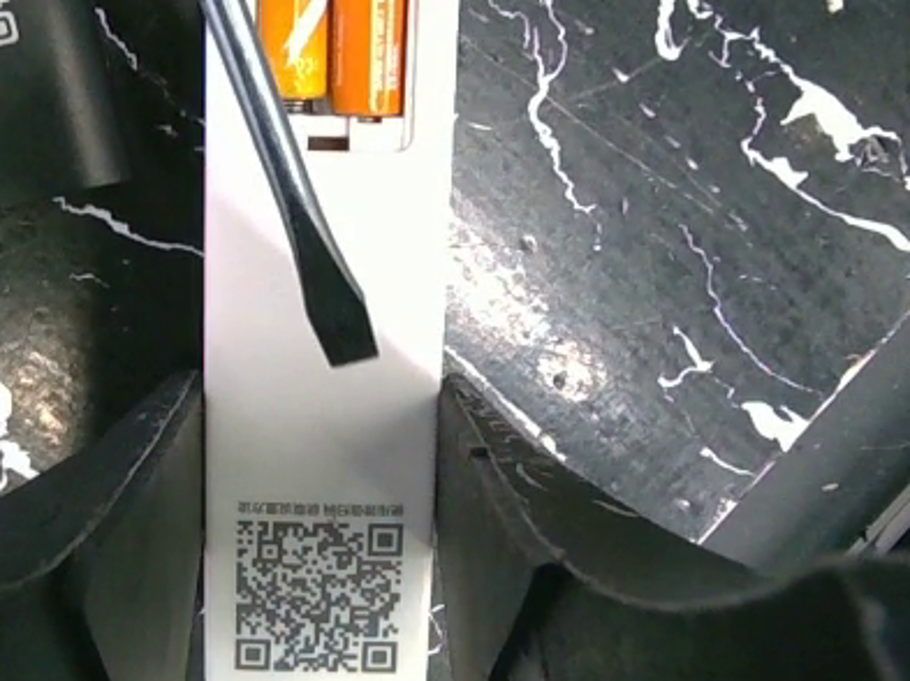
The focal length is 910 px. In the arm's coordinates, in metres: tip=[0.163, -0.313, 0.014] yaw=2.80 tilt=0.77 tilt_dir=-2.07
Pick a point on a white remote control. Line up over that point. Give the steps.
White remote control: pixel (323, 411)
Going straight down, the gripper lands at: (318, 396)
Error right in the image: about -0.002 m
Error up in the image: about 0.002 m
Image right, in the arm's axes = (cos(yaw), sin(yaw)) = (cos(2.80), sin(2.80)) = (-0.942, 0.335)
Image up, in the arm's axes = (-sin(yaw), cos(yaw)) = (-0.335, -0.942)
Move = error right * image right + error up * image up = -0.002 * (-0.942, 0.335) + 0.002 * (-0.335, -0.942) = (0.001, -0.003) m
Goal = tip + move = (0.163, -0.313) + (0.001, -0.003) = (0.164, -0.316) m
Length of the move = sqrt(0.001^2 + (-0.003)^2) = 0.003 m
Lined up already (within 0.02 m)? 0.003 < 0.02, so yes
